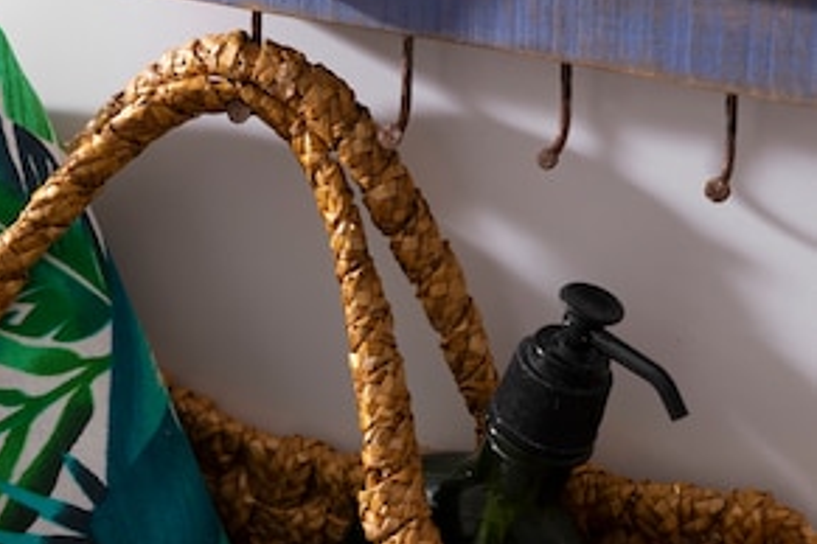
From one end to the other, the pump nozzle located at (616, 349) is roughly 5.3 centimetres.
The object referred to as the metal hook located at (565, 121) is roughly 3.2 centimetres long.
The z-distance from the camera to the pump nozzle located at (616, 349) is 103.7 centimetres.
